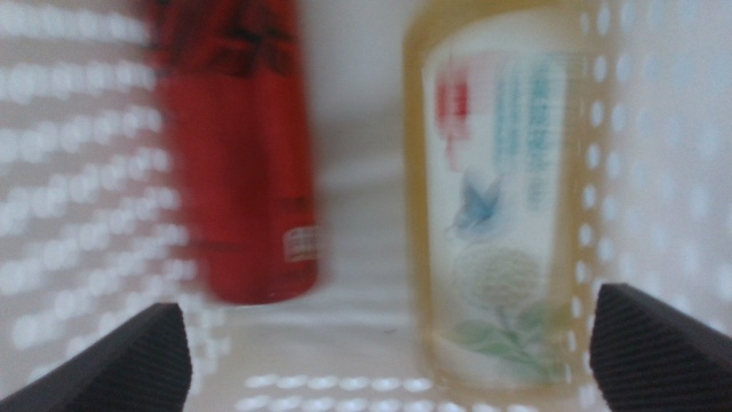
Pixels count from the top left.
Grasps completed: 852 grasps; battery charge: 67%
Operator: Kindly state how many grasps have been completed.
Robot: 852 grasps.
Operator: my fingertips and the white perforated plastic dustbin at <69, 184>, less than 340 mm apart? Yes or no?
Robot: yes
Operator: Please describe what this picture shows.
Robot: The blurry picture shows a red container and a yellowish bottle with a floral label lying inside a white perforated container, with dark gripper fingers at the lower corners.
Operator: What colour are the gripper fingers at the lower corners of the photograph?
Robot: Black.
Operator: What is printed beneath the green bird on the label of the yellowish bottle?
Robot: The bird is blue; a pale round flower is beneath it.
